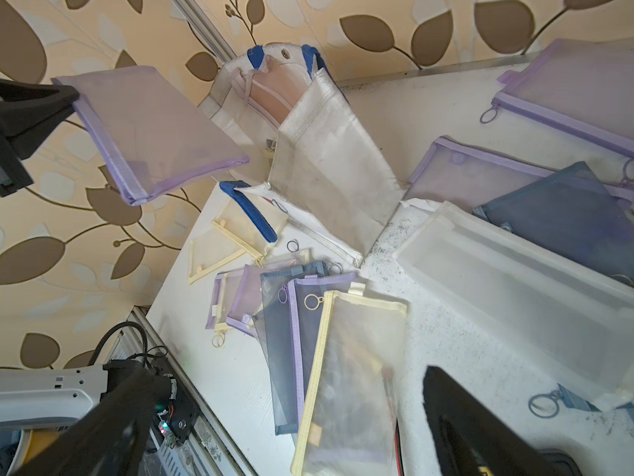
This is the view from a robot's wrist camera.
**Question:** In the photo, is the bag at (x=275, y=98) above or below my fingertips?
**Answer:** above

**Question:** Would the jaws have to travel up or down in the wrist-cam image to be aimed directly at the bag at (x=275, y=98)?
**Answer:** up

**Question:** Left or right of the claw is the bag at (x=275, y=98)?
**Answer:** left

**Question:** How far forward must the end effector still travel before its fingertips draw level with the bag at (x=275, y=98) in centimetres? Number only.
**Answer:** 41.5

